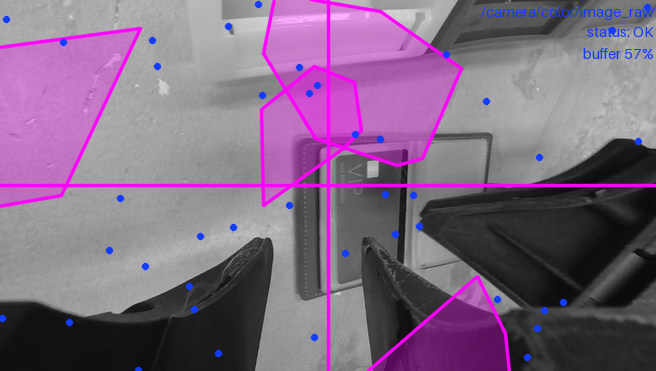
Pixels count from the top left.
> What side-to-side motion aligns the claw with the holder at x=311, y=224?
left: 0.6 centimeters
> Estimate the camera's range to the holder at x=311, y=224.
20.6 centimeters
